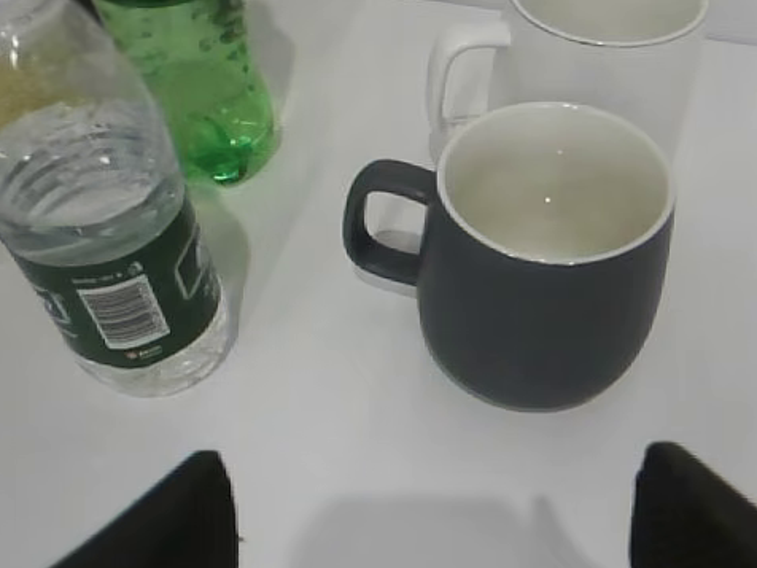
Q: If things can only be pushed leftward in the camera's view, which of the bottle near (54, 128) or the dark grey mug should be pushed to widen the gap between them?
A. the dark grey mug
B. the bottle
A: B
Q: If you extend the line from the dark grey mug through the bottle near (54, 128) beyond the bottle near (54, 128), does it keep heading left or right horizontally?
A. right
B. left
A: B
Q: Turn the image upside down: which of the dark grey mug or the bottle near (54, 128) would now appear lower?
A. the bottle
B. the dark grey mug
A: A
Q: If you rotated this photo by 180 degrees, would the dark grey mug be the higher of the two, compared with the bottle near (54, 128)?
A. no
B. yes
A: B
